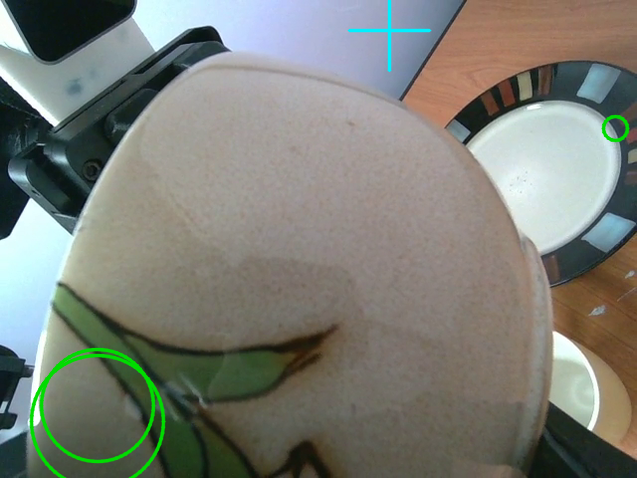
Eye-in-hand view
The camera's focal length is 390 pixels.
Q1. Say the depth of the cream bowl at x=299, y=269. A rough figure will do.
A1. I'd say 6 cm.

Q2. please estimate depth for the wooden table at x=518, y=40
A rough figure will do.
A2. Depth: 49 cm.

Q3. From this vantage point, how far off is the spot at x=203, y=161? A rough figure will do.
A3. Depth: 6 cm.

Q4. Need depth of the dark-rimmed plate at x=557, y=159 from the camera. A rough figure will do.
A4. I'd estimate 34 cm.

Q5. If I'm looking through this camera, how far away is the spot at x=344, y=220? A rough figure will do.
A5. About 6 cm from the camera.

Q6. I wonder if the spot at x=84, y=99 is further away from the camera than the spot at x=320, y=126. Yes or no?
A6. yes

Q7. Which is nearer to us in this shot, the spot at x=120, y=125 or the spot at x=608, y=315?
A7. It looks like the spot at x=120, y=125 is nearer.

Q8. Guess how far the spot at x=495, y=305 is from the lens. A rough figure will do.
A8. Around 6 cm.

